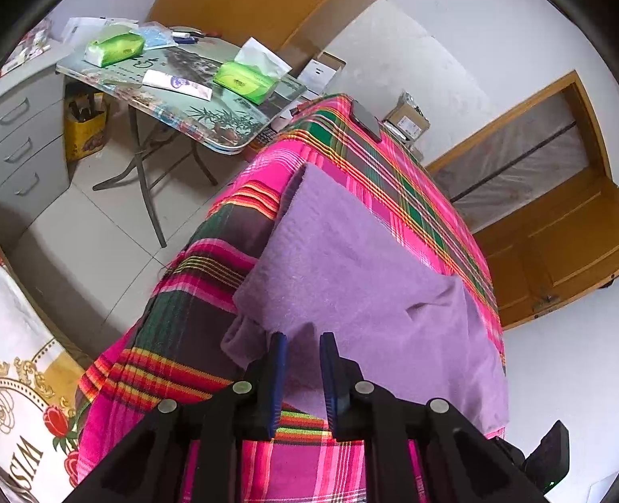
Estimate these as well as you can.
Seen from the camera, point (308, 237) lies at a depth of 0.148 m.
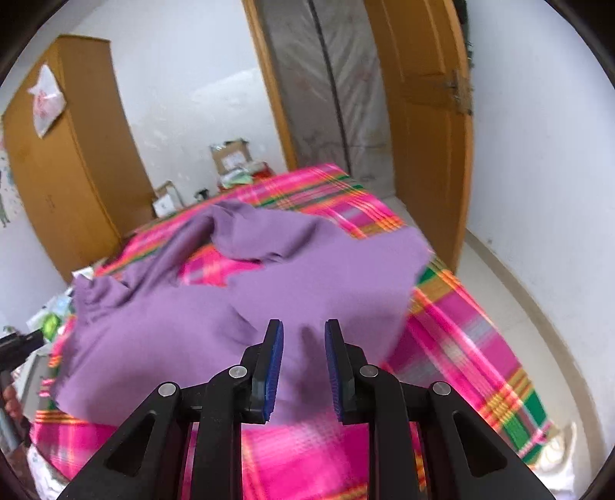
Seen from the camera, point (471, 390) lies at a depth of 0.142 m.
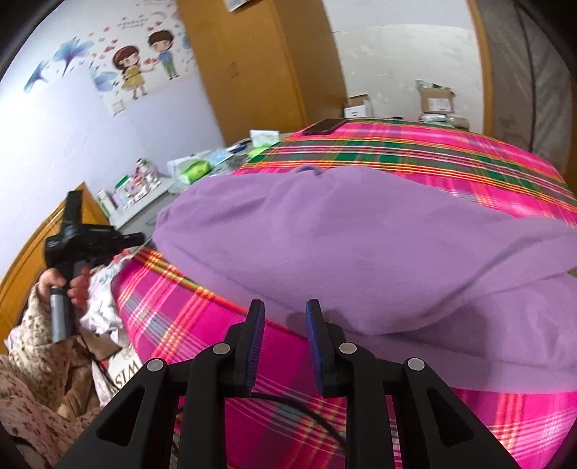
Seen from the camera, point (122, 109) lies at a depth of 0.906 m.
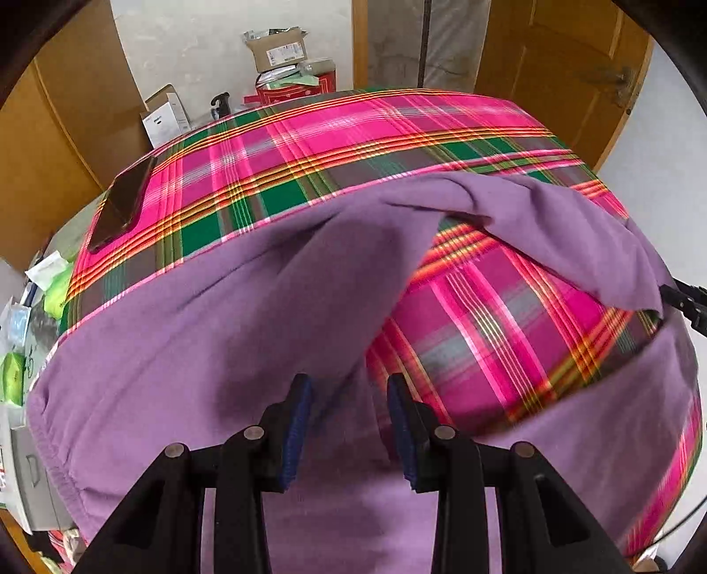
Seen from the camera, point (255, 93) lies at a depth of 0.844 m.
